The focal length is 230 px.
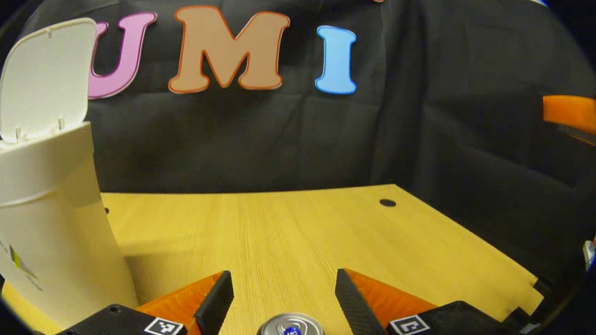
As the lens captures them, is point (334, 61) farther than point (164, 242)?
Yes

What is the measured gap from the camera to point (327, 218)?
1.882ft

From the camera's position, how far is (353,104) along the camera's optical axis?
69.2 centimetres

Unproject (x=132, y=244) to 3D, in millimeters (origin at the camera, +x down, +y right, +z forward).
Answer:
(190, -352, 351)

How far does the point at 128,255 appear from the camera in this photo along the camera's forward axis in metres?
0.32

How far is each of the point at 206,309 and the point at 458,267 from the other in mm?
555

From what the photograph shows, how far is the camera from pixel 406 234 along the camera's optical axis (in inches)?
20.33

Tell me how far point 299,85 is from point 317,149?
247mm

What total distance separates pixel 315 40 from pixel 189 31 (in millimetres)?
385

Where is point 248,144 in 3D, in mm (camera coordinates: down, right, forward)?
(-80, -153, 665)

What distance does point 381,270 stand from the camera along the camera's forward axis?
1.245 feet

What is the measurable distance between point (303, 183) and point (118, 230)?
611 millimetres

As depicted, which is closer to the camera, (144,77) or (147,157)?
(144,77)

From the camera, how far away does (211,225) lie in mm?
486

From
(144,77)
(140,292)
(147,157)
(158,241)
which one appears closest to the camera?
(140,292)

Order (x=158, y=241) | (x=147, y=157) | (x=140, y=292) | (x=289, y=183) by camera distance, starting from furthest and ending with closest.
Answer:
(x=289, y=183), (x=147, y=157), (x=158, y=241), (x=140, y=292)

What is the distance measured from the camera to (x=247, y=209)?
582 millimetres

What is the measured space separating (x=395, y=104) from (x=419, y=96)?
0.11 metres

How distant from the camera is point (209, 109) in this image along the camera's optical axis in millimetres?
575

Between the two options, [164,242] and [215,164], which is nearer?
[164,242]

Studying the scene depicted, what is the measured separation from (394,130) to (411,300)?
74.8cm

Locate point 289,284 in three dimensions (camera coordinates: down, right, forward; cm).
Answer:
(22.8, -1.2, 33.2)

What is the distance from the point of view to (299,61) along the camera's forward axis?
613 millimetres
